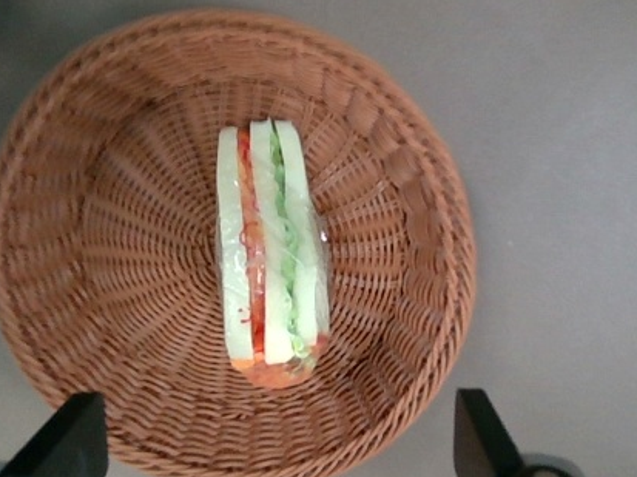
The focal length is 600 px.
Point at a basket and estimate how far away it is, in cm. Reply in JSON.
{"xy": [91, 241], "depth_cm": 39.6}
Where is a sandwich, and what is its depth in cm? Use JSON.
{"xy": [270, 244], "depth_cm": 30.5}
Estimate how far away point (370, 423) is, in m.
0.368
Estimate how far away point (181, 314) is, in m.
0.395
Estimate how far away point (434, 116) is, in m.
0.382
